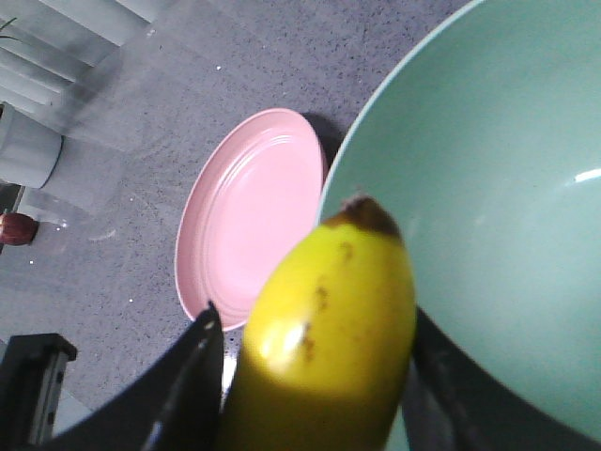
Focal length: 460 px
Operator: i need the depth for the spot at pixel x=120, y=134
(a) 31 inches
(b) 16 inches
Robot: a
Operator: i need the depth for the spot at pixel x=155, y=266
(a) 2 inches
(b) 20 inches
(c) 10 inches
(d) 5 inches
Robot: b
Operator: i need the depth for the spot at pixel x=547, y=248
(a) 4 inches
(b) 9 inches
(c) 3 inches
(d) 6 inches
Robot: b
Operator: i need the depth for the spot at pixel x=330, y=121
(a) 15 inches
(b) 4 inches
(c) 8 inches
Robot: a
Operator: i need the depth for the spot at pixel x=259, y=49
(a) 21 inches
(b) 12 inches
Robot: a
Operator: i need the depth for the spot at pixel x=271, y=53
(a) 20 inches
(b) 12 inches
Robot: a
